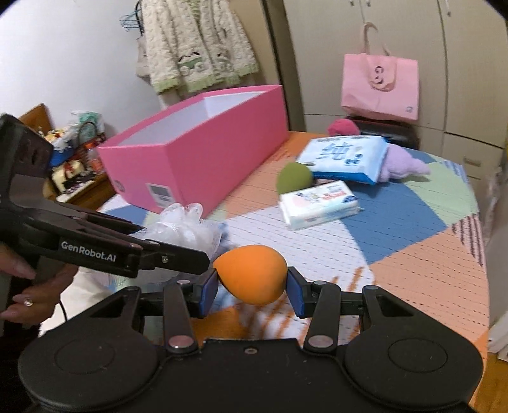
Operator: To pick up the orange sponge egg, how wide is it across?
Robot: 3.7cm.
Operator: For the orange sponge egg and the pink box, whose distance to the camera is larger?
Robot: The pink box.
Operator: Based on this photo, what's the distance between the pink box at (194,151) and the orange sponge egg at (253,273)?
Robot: 17.9cm.
